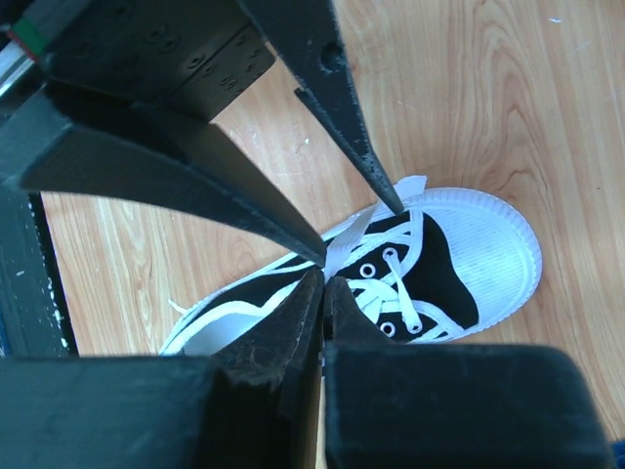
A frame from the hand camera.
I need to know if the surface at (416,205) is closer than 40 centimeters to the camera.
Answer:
Yes.
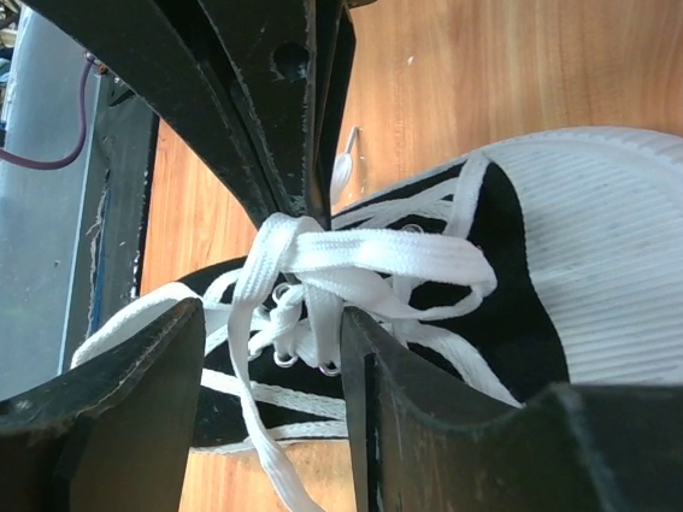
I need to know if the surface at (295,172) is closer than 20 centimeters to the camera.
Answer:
Yes.
